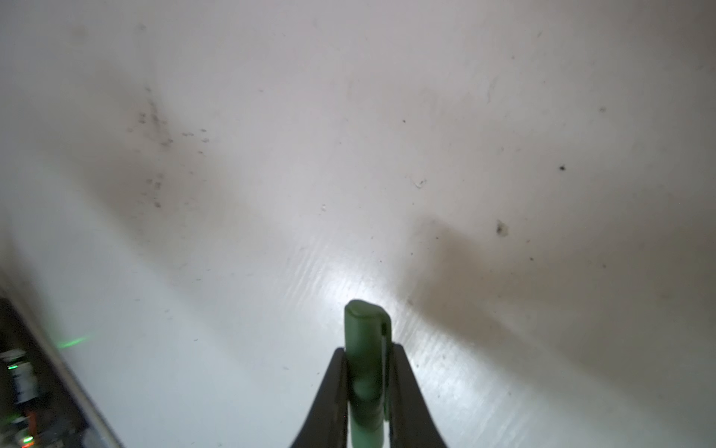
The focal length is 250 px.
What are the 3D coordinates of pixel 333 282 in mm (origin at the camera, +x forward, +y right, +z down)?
(137, -18, 34)

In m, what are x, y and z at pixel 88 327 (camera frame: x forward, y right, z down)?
(0.238, -0.266, 0.098)

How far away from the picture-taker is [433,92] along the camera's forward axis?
0.112 m

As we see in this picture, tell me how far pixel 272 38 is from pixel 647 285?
0.660ft

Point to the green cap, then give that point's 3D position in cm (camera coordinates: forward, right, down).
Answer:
(363, 321), at (7.8, -0.1, 3.0)

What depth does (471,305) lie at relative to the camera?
113 millimetres

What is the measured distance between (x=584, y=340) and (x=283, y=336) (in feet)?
0.485

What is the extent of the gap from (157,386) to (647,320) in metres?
0.311

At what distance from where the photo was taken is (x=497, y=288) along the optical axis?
0.109 metres

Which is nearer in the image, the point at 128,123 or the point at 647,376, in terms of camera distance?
the point at 647,376

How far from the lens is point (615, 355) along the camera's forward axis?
0.313ft

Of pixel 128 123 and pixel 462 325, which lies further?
pixel 128 123

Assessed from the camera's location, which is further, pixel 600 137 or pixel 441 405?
pixel 441 405

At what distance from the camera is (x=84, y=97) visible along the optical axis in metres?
0.215

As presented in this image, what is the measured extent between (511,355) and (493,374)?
0.038 ft

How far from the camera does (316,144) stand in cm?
13.5

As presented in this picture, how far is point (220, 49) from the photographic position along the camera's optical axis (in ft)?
0.511

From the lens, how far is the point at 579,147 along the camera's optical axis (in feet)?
0.312
